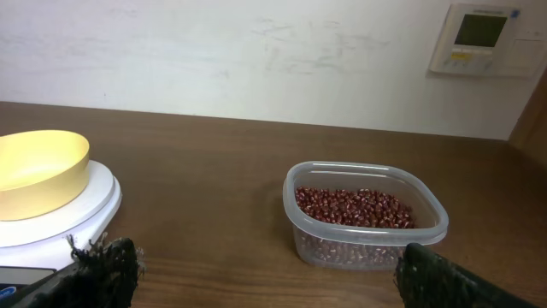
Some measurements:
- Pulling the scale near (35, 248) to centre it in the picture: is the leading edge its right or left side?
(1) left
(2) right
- 2
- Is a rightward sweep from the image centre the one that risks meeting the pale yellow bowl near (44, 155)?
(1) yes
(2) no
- 2
